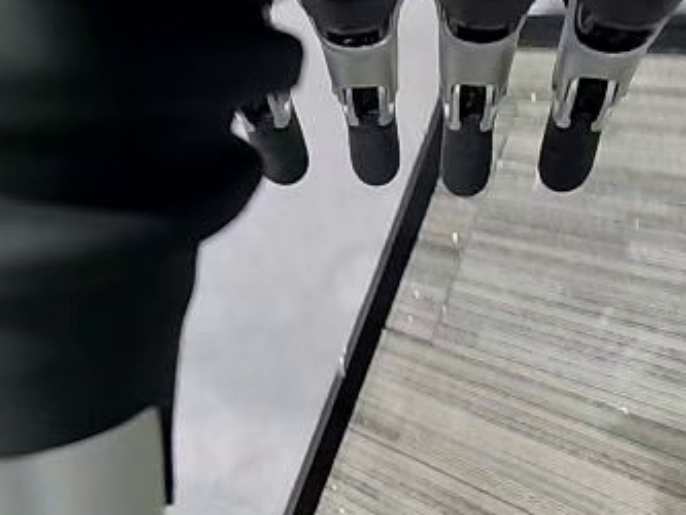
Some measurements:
Q1. Tell me how far it is between the surface at x=207, y=326 and the surface at x=660, y=151. In centimetres, please.
A1. approx. 50.3 cm

Q2. Guess how far the surface at x=285, y=223 is from the lens. In centimetres, please.
A2. approx. 66.8 cm

Q3. does the surface at x=365, y=104 sit further than 7 cm away from the lens
Yes or no?
A3. yes

Q4. The surface at x=382, y=421 — depth? In centimetres, please.
A4. approx. 80.2 cm

Q5. Could you check if the surface at x=606, y=200 is closer to the camera than 110 cm? Yes or no?
A5. yes

Q6. What distance is the surface at x=660, y=151 from the camera at? In centimetres, please.
A6. approx. 68.3 cm

Q7. How much distance separates the camera from the surface at x=207, y=326? In centimetres, please.
A7. approx. 62.2 cm

Q8. How far does the surface at x=382, y=421 sit from the surface at x=285, y=223? In centimetres, please.
A8. approx. 29.3 cm

